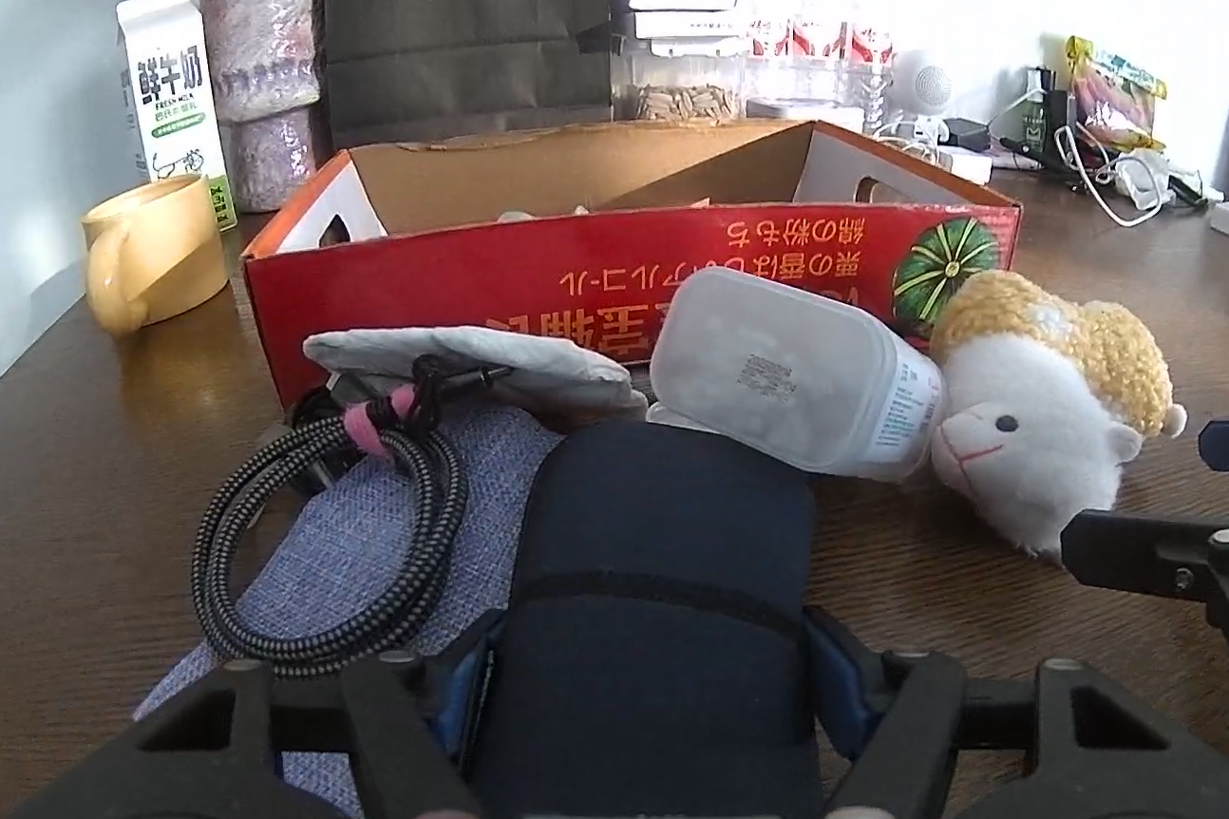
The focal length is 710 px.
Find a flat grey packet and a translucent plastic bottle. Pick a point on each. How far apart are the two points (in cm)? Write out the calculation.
Flat grey packet: pixel (534, 359), depth ≈ 19.1 cm
Translucent plastic bottle: pixel (793, 383), depth ≈ 16.8 cm
Offset across the image ≈ 6.7 cm
Depth offset = 19.1 − 16.8 = 2.3 cm
Distance = √(offset across the image² + depth offset²) = √(6.7² + 2.3²) = 7.1 cm
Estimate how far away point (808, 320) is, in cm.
16.8
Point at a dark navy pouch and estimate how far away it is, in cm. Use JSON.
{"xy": [660, 573], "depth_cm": 13.5}
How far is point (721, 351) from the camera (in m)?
0.177
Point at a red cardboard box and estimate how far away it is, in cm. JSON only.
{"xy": [632, 269], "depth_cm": 25.7}
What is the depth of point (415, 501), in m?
0.189
